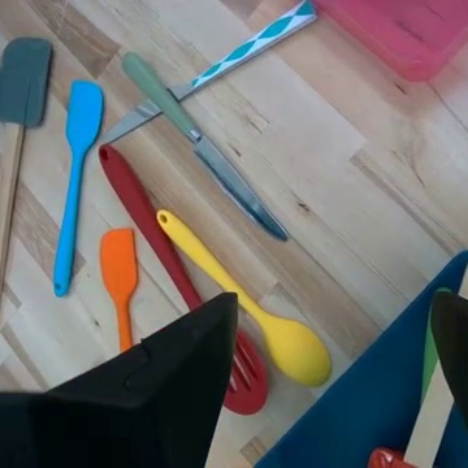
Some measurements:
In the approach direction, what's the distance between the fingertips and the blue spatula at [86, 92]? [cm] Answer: around 32.3 cm
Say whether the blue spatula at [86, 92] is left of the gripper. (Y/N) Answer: Y
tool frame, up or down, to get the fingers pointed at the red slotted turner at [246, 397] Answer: down
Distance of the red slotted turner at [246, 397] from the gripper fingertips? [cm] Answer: around 26.7 cm
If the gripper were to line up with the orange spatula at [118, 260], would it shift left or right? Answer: left
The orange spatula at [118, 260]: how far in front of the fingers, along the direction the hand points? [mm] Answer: around 261 mm
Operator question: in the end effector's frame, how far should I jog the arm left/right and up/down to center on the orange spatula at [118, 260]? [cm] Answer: left by 17.6 cm, then down by 10.3 cm
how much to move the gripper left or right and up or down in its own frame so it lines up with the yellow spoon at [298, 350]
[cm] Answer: left by 0.9 cm, then down by 15.1 cm
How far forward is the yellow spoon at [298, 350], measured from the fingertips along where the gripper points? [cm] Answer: around 19.1 cm
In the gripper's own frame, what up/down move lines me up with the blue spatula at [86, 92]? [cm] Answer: up by 4.3 cm
